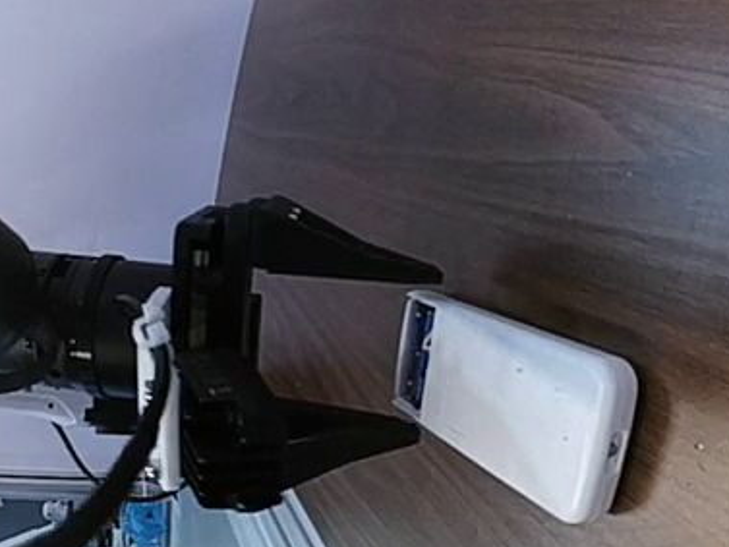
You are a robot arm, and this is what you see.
Depth-wise, of point column 482, row 159 and point column 509, row 406, the nearer is point column 509, row 406.
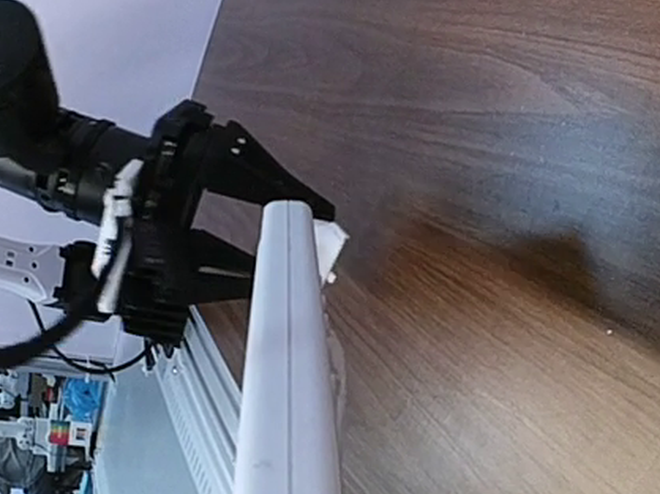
Depth-wise, of point column 11, row 419 and point column 340, row 56, the nearer is point column 340, row 56.
